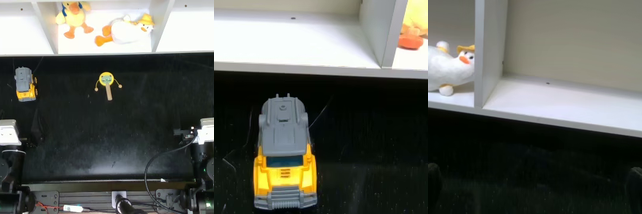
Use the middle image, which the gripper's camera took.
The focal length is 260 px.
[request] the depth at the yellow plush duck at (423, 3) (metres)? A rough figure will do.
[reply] 0.34 metres
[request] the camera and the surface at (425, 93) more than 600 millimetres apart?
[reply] Nope
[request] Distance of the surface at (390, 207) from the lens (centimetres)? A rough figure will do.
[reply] 27 centimetres
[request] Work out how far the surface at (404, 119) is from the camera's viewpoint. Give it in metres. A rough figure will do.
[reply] 0.39 metres
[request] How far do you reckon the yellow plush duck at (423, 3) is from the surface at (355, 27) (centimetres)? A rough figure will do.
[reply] 10 centimetres
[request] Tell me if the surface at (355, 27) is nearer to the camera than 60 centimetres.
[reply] Yep
